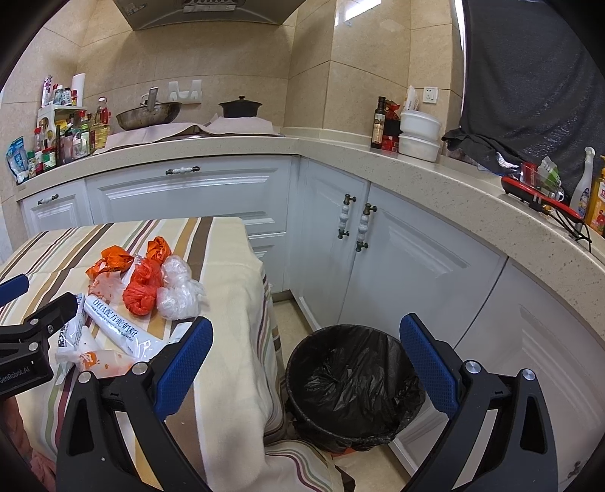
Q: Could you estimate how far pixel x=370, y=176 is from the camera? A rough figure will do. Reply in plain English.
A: Somewhere near 18 inches.
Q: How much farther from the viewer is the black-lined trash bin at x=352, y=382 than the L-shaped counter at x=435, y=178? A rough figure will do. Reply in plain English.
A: Depth difference is 6 inches.
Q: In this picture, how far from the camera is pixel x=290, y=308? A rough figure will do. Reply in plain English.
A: Roughly 44 inches from the viewpoint.
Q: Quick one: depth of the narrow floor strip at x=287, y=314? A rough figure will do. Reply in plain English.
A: About 43 inches.
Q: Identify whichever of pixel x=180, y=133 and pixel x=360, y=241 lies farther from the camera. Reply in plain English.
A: I think pixel x=180, y=133.
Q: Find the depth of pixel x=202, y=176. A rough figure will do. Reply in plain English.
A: About 27 inches from the camera.
